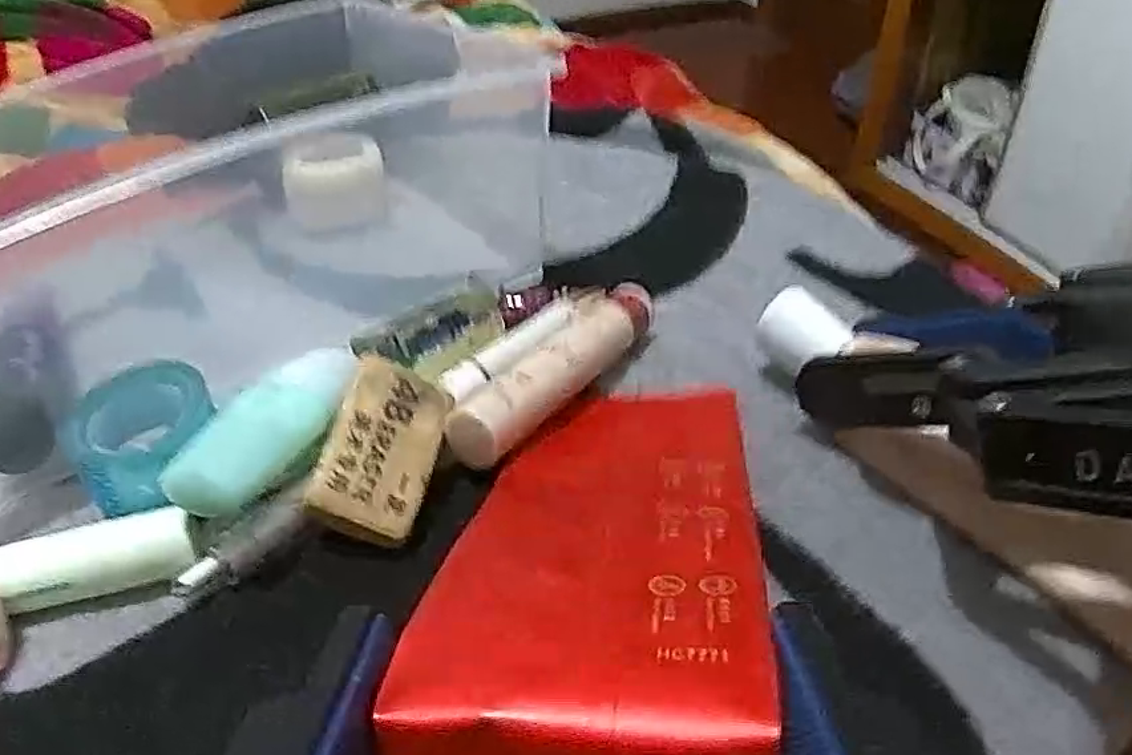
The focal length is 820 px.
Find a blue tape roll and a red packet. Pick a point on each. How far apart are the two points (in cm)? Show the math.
Blue tape roll: pixel (125, 431), depth ≈ 17.6 cm
Red packet: pixel (582, 677), depth ≈ 10.5 cm
Offset in the image plane ≈ 11.4 cm
Depth offset = 17.6 − 10.5 = 7.1 cm
Distance = √(offset in the image plane² + depth offset²) = √(11.4² + 7.1²) = 13.4 cm
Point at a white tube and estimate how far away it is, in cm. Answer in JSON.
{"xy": [132, 552], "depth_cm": 15.7}
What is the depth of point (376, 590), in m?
0.167
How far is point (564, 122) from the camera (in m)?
0.347
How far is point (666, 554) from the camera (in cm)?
13.7
